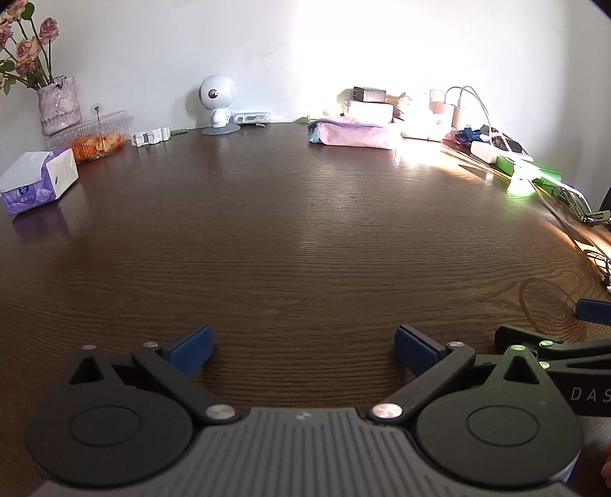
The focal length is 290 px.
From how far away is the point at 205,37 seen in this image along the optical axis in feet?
1.577

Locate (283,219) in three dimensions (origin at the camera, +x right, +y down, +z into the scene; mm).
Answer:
(-20, -35, 256)

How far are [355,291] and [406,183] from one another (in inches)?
8.17

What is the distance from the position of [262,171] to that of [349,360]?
0.277 metres

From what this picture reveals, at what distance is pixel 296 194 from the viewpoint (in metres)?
0.296

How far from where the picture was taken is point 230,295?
0.593 ft

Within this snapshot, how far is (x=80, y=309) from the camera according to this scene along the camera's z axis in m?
0.161

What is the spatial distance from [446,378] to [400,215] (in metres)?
0.217

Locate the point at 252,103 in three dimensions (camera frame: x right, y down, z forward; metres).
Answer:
(-0.125, -0.363, 0.590)

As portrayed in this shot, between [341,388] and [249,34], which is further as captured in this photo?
[249,34]

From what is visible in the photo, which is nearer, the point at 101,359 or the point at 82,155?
the point at 101,359

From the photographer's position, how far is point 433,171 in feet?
1.224

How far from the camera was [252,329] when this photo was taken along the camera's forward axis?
0.159 meters

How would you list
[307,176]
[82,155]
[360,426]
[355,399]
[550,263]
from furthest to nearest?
[82,155] → [307,176] → [550,263] → [355,399] → [360,426]

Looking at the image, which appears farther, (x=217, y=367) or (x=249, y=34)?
(x=249, y=34)

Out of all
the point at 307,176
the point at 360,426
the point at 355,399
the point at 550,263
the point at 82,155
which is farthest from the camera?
the point at 82,155

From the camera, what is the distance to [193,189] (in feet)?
1.026

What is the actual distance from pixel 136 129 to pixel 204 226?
0.597 metres

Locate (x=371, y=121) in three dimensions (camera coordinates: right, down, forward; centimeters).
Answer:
(13.7, -28.7, 53.7)

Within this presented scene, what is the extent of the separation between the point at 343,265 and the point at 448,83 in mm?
625

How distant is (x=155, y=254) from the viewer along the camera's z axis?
0.215 m

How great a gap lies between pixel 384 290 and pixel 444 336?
5.1 cm

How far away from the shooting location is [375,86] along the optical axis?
0.559m
